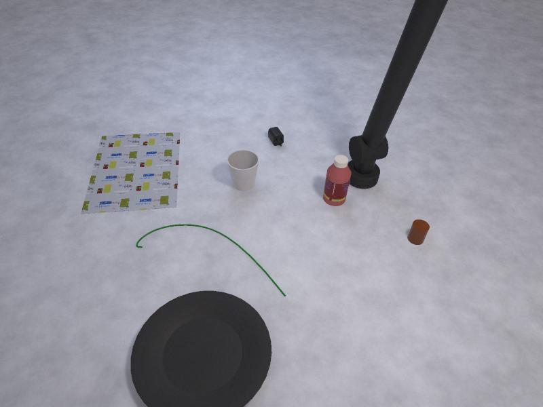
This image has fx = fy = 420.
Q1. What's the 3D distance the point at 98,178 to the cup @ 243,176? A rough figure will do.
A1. 36 centimeters

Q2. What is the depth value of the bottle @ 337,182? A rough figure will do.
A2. 91 centimeters

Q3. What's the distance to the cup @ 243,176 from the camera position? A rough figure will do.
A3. 95 centimeters

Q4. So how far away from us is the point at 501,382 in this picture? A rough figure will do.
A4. 68 centimeters

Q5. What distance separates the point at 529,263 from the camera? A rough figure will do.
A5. 86 centimeters

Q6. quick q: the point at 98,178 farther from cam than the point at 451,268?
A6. yes

